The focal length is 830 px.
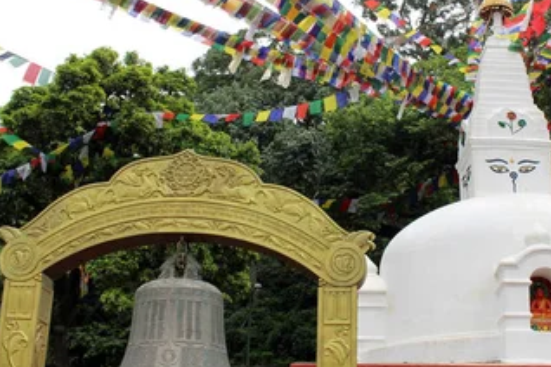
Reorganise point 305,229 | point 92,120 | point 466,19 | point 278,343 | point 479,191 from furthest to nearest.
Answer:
point 466,19
point 278,343
point 92,120
point 479,191
point 305,229

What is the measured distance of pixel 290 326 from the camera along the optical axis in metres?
24.5

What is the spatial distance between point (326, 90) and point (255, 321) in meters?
10.5

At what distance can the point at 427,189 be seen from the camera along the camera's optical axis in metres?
24.1

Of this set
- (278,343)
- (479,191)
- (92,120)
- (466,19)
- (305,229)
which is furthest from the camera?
(466,19)

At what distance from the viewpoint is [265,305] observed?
26004 mm

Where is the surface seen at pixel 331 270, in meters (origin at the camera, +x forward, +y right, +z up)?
(6.51, 0.45, -0.69)

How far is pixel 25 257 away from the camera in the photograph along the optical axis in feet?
22.0

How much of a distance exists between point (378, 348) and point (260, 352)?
10632 mm

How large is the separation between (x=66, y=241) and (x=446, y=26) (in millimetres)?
29691

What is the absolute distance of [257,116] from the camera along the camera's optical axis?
16.8 m

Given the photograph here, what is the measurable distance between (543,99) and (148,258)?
507 inches

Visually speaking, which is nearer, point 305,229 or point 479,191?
point 305,229

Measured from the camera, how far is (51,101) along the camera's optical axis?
1857 cm

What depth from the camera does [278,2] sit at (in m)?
9.99

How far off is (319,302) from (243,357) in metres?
18.4

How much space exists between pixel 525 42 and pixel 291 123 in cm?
1267

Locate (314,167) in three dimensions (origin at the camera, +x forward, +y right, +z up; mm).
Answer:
(26243, 1244, 522)

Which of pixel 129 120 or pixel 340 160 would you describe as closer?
pixel 129 120

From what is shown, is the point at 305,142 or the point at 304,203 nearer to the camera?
the point at 304,203

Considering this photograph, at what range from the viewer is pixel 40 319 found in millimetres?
6789

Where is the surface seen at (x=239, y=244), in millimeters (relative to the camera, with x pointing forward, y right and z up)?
(6689, -278, -491)

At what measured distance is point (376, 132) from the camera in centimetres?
2519
